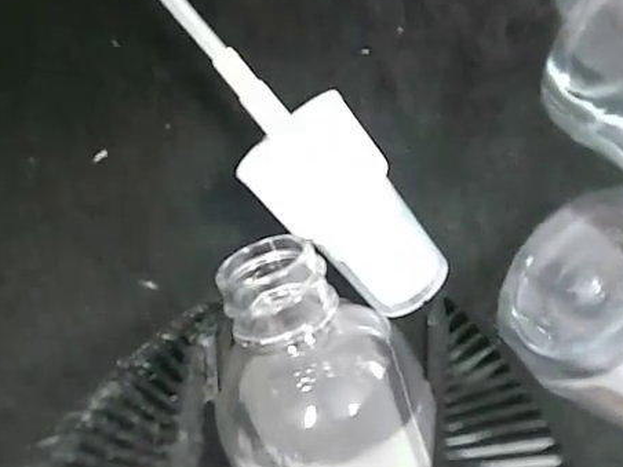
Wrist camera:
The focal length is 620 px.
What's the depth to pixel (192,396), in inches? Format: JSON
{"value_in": 4.2}

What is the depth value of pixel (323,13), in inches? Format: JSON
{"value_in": 4.6}

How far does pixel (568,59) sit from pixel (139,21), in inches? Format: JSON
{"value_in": 3.3}

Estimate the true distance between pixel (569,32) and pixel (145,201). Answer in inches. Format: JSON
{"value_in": 3.5}

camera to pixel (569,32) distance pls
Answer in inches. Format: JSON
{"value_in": 4.9}

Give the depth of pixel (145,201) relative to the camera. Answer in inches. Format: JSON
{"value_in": 4.9}

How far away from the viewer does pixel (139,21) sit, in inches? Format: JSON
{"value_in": 4.4}

